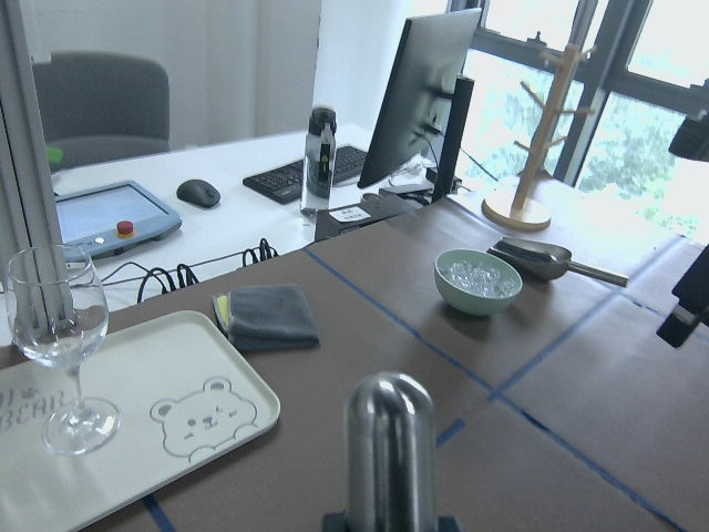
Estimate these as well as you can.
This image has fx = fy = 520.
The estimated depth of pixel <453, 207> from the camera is 45in.
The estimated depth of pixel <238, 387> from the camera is 24in.
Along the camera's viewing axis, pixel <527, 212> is 45in out.
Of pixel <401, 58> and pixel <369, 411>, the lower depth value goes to pixel <369, 411>.
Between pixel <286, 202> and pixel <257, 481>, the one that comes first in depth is pixel <257, 481>.
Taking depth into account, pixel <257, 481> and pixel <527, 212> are 34in apart.
